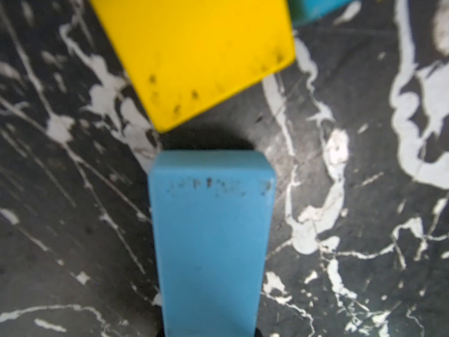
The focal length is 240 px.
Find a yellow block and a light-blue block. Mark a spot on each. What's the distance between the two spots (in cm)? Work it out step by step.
Yellow block: at (197, 45), depth ≈ 4.2 cm
Light-blue block: at (211, 188), depth ≈ 5.4 cm
Offset across the image ≈ 2.2 cm
Depth offset = 5.4 - 4.2 = 1.2 cm
Distance = sqrt(offset across the image^2 + depth offset^2) = sqrt(2.2^2 + 1.2^2) = 2.5 cm
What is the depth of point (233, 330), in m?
0.076
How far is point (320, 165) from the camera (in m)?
0.072
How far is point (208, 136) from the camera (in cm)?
6.4
